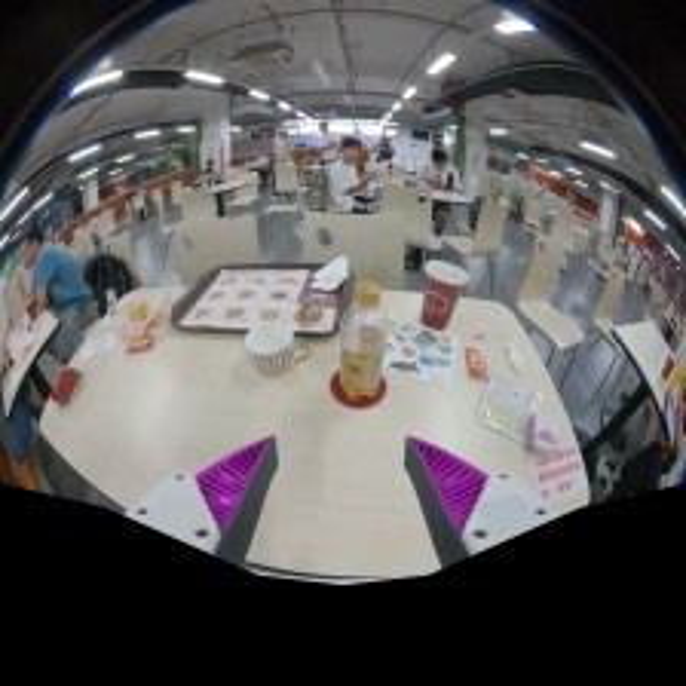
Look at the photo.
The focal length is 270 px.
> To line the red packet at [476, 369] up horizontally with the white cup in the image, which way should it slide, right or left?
left
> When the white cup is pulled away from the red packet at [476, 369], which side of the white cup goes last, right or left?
right
